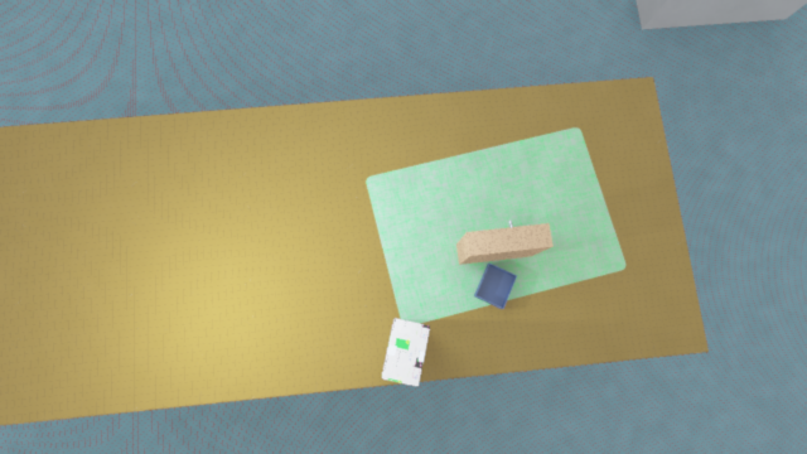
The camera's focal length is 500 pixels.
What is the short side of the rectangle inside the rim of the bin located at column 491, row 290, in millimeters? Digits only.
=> 65
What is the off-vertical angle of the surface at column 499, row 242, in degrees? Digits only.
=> 90
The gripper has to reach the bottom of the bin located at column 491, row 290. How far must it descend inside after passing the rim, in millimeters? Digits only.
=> 23
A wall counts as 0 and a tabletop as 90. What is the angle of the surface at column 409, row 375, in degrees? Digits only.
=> 90
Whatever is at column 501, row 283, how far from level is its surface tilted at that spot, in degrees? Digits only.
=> 0
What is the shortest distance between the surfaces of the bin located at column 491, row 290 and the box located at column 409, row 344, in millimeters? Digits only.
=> 130
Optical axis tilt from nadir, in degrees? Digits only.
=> 11
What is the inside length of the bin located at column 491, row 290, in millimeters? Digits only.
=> 78
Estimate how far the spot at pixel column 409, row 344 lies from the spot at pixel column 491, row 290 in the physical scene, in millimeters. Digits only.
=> 281
